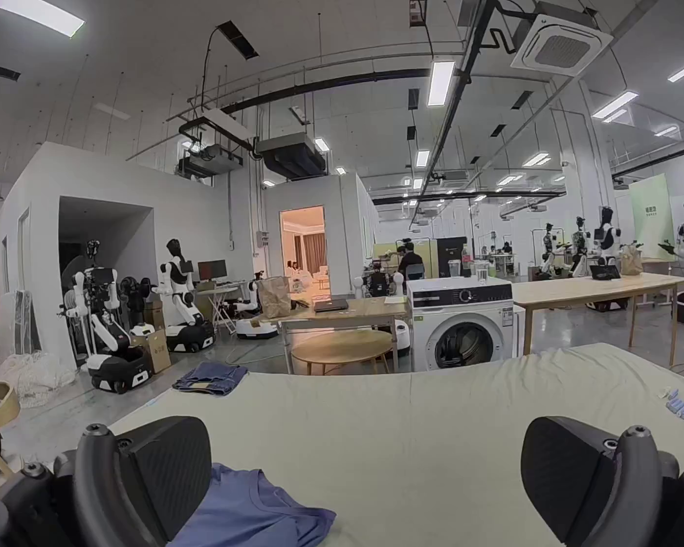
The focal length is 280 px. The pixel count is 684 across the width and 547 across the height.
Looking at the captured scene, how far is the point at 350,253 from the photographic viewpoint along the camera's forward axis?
647.7 cm

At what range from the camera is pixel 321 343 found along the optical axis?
2072 millimetres

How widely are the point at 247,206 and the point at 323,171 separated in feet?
6.57

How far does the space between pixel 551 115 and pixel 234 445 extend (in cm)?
835.0

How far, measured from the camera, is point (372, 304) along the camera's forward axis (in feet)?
5.94

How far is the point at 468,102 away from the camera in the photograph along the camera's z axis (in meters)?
6.22

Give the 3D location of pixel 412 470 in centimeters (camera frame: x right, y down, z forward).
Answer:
(14.9, 43.3, 49.9)

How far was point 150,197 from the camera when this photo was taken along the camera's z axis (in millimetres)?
4155

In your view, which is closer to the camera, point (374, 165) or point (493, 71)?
point (493, 71)

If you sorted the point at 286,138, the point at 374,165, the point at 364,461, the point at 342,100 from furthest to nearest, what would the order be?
the point at 374,165, the point at 342,100, the point at 286,138, the point at 364,461

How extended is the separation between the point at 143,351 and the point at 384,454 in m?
2.91

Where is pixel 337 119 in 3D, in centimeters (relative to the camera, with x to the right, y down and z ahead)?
(-18.4, -441.2, 722.1)

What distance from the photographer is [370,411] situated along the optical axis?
0.79 metres

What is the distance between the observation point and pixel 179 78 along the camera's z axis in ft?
14.01

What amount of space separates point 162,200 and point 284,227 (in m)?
3.15

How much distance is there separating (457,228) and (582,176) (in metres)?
3.81

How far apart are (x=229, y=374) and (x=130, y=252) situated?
4836 millimetres

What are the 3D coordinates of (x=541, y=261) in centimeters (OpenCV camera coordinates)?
(513.4, -35.7, 595.1)

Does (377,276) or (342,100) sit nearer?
(377,276)

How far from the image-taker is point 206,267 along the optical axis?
5.12 m

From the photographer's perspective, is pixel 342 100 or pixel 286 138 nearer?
pixel 286 138

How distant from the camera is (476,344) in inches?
58.92

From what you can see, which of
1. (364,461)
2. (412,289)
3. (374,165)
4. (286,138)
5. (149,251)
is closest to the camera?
(364,461)
